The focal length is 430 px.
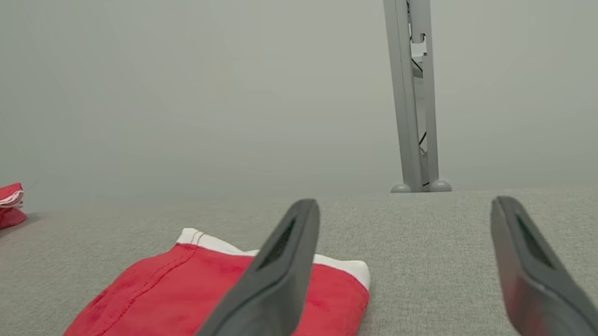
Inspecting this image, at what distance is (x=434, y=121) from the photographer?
0.708 meters

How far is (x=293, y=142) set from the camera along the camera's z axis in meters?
0.795

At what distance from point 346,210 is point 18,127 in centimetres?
78.7

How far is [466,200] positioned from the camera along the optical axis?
1.424 ft

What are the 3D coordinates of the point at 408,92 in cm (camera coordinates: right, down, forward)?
(18.1, -12.8, 69.9)

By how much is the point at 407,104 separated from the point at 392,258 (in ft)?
1.383

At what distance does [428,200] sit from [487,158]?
0.315 meters

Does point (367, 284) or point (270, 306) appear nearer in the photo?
point (270, 306)

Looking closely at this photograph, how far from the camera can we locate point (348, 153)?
30.37 inches

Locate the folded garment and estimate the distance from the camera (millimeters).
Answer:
(139, 328), 250 millimeters

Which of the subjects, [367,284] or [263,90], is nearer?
[367,284]

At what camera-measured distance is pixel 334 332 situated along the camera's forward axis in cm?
24.2

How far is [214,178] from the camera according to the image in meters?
0.877

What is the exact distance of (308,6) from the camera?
0.690 metres

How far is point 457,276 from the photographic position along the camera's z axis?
0.996ft

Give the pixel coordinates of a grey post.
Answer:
[408,0]

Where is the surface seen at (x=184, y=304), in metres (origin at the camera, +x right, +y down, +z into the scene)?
(-0.067, 0.082, 0.277)

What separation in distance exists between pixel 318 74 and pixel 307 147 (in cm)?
13.5
